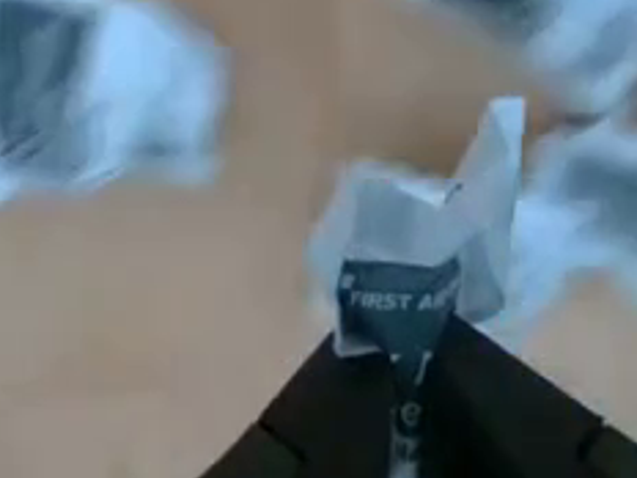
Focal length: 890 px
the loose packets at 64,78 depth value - 17 cm.
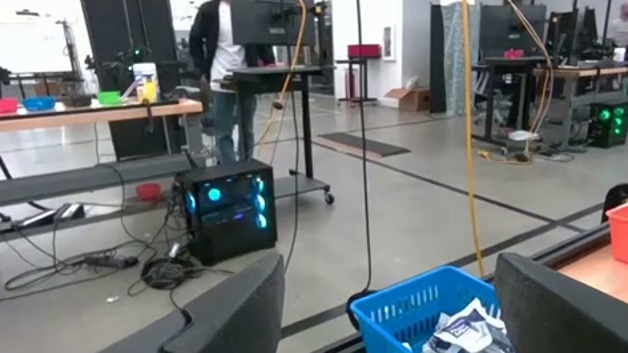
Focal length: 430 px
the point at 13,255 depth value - 238 cm.
